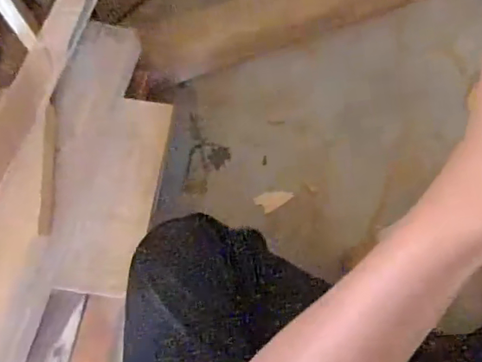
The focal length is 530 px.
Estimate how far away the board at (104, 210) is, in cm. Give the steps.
Opposite edges: (128, 98), (86, 293)
True span ≈ 25.7 cm
Span in the image = sqrt((128 - 86)^2 + (293 - 98)^2) = 199 px
Depth = focal length * true span / span in the image = 530 * 25.7 / 199 = 68.4 cm
